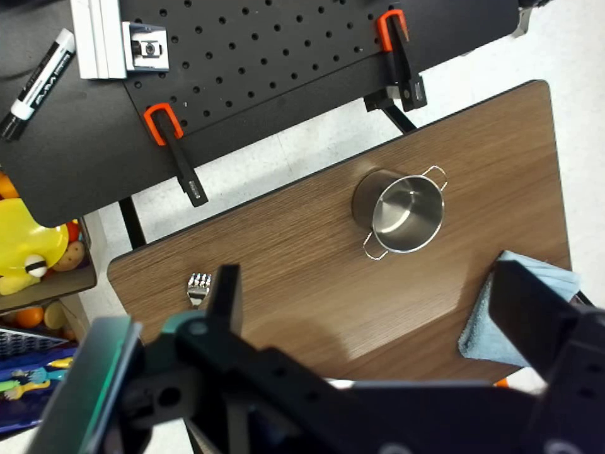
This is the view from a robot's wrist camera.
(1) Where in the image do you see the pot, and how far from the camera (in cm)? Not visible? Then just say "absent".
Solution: <407, 214>, 65.2 cm
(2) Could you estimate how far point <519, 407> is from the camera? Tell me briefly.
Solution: 9.0 cm, roughly.
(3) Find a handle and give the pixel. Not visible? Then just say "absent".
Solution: <374, 258>
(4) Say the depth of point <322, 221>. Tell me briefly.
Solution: Maybe 61.4 cm.
